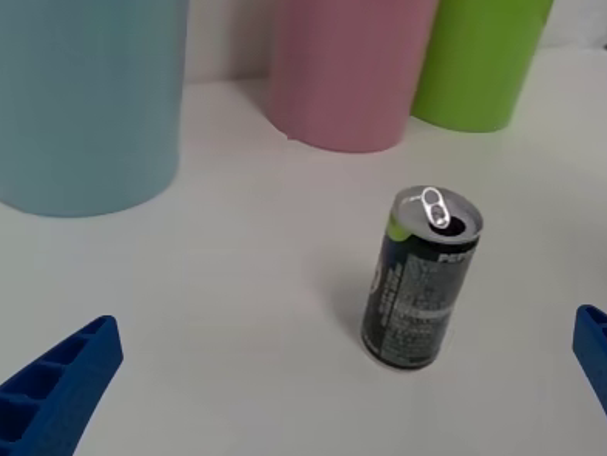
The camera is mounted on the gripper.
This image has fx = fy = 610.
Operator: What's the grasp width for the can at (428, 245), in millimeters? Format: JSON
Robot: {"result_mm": 49}
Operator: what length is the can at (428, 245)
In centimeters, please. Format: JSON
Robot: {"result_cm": 11.2}
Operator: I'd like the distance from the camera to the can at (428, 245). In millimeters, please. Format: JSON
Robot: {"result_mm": 326}
